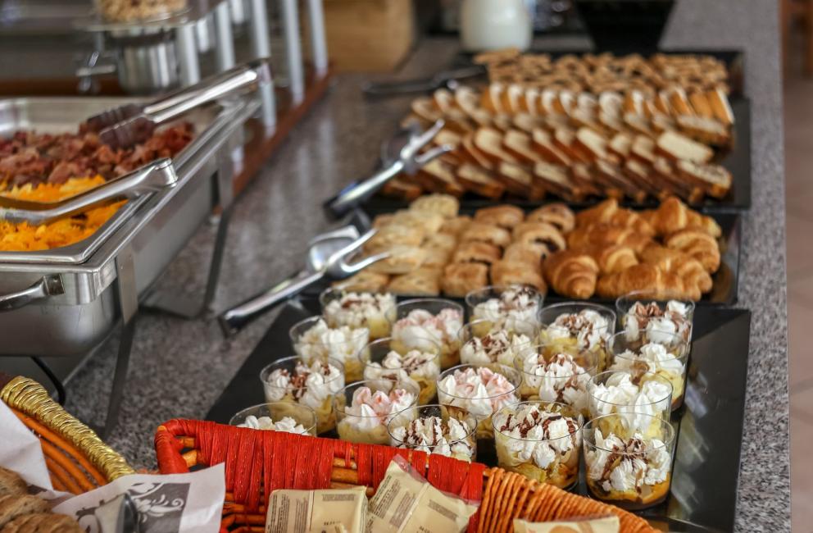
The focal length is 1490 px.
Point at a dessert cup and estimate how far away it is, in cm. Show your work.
Position in the image: (628, 462)
Endpoints: (585, 424), (666, 495)
Size in the image = √((666 - 585)² + (495 - 424)²) = 108 px
Actual size ≈ 8.6 cm
Depth = focal length × actual size / size in the image = 1490 × 8.6 / 108 = 118.6 cm
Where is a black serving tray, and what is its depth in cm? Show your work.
Position in the image: (693, 421)
Endpoints: (242, 367), (738, 429)
Size in the image = √((738 - 242)² + (429 - 367)²) = 500 px
Actual size ≈ 44.4 cm
Depth = focal length × actual size / size in the image = 1490 × 44.4 / 500 = 132.3 cm
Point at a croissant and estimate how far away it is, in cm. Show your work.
Position in the image: (646, 283)
Endpoints: (598, 280), (699, 289)
Size in the image = √((699 - 598)² + (289 - 280)²) = 101 px
Actual size ≈ 10.4 cm
Depth = focal length × actual size / size in the image = 1490 × 10.4 / 101 = 153.4 cm
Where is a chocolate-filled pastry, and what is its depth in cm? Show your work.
Position in the image: (517, 275)
Endpoints: (491, 269), (544, 280)
Size in the image = √((544 - 491)² + (280 - 269)²) = 54 px
Actual size ≈ 5.8 cm
Depth = focal length × actual size / size in the image = 1490 × 5.8 / 54 = 160.0 cm
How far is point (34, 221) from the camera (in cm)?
135.4
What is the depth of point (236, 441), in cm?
116.1
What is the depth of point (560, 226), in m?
1.726
